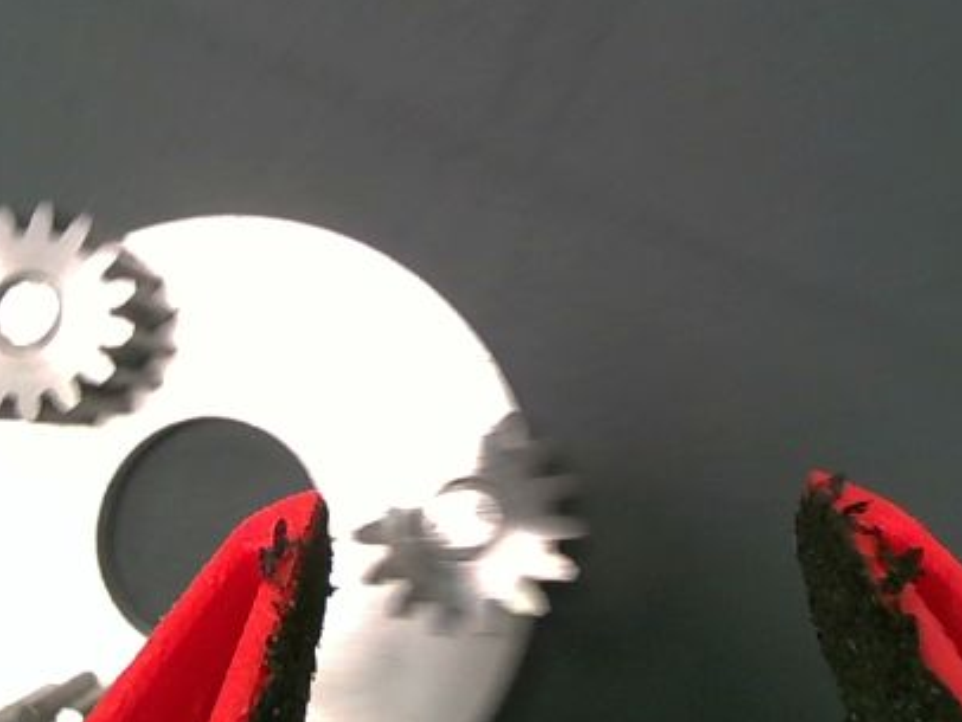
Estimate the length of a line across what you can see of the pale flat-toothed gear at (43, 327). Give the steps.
Real size ~ 4.2 cm
Edges: (43, 204), (43, 417)
Size in the image = 417 - 204 = 213 px
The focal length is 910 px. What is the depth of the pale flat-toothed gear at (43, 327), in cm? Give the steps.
Depth = focal length * real size / size in the image = 910 * 4.2 / 213 = 17.9 cm
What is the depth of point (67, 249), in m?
0.175
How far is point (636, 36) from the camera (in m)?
0.223
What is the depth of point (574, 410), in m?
0.203
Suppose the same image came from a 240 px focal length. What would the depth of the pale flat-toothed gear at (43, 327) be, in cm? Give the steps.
Depth = focal length * real size / size in the image = 240 * 4.2 / 213 = 4.7 cm
